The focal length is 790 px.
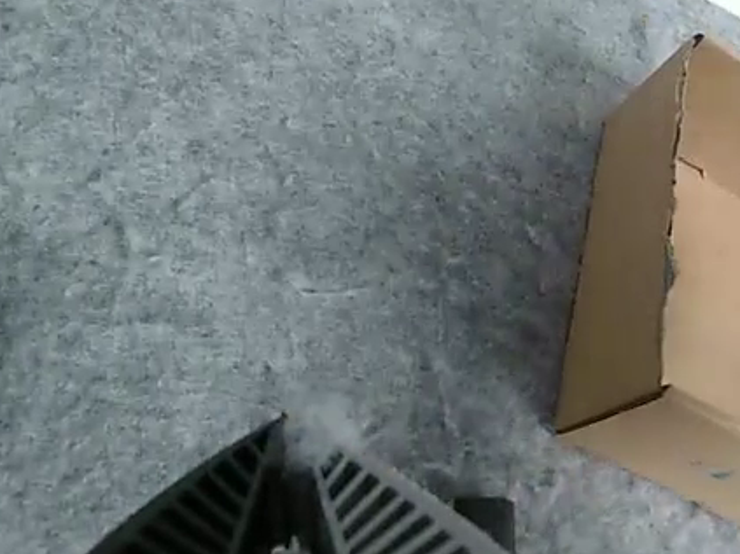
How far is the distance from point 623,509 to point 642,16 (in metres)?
0.24

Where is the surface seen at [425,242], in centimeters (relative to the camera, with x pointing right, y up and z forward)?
(1.9, 1.2, 27.6)

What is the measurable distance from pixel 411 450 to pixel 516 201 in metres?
0.11

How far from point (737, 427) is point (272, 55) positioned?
0.633 ft

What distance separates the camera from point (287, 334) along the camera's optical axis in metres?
0.24

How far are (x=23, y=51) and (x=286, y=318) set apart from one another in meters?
0.11

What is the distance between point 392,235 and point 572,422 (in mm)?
86

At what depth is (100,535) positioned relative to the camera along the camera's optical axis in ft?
0.63

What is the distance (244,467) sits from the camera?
0.408ft

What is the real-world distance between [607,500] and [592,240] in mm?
97

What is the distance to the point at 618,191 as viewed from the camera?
0.987ft

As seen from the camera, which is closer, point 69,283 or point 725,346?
point 69,283

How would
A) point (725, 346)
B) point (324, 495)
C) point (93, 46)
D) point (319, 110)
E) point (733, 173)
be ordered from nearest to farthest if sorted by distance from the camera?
point (324, 495)
point (93, 46)
point (319, 110)
point (725, 346)
point (733, 173)

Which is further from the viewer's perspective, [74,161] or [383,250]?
[383,250]

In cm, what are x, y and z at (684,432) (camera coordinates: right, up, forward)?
(9.2, -4.6, 23.3)

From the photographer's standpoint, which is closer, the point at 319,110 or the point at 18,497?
the point at 18,497

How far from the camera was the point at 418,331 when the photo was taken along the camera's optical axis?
10.18 inches

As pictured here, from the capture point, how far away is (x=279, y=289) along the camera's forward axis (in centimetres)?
24.3

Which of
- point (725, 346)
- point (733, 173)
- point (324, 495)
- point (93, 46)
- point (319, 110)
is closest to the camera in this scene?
point (324, 495)

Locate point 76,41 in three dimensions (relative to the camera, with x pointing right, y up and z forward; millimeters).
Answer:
(-93, 75, 252)

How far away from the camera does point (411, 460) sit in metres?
0.24

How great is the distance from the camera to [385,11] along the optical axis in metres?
0.32

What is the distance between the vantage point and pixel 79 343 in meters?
0.21
